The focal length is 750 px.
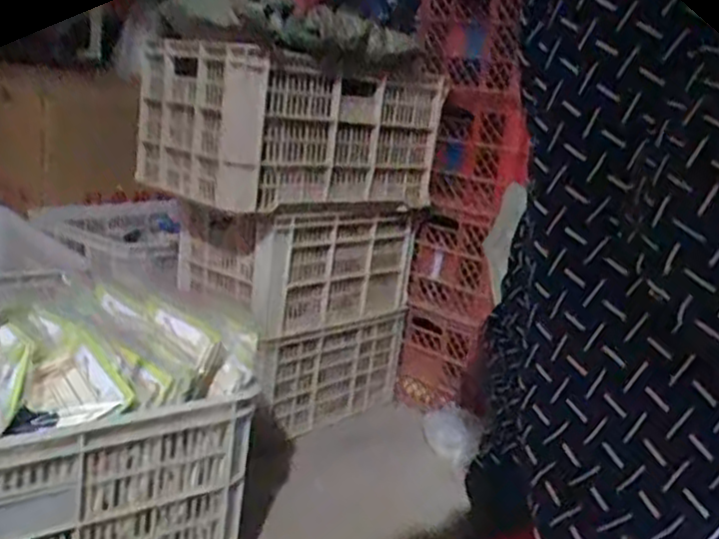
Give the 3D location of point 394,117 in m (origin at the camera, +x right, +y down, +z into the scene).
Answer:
(0.067, -0.287, 1.416)

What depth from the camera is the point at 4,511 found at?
76.5 centimetres

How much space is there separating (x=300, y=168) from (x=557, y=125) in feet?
3.484

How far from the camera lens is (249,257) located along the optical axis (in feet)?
4.368

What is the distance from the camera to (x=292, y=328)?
54.10 inches

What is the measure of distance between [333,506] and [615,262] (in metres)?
1.323

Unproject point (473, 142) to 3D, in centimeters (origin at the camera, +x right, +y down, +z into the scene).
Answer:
(22.5, -25.0, 147.6)

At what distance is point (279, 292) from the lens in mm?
1322

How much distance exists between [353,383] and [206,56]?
705 millimetres

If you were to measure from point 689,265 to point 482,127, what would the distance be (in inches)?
51.94

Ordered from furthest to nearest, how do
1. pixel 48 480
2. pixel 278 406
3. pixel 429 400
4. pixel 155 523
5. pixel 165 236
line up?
pixel 165 236 > pixel 429 400 > pixel 278 406 > pixel 155 523 > pixel 48 480

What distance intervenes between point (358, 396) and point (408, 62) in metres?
0.680

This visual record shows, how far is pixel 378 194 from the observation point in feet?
4.742

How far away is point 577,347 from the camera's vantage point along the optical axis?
224 millimetres

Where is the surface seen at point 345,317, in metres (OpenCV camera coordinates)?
(-0.029, 0.097, 1.498)

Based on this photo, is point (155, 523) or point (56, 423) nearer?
point (56, 423)

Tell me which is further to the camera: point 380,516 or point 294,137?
point 380,516

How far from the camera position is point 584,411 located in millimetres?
218

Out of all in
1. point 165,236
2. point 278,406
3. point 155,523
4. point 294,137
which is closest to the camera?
point 155,523

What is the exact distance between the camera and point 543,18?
0.250 metres

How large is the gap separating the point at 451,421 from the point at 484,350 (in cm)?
16.8

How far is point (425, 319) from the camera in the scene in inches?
63.02

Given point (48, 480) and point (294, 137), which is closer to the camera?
point (48, 480)
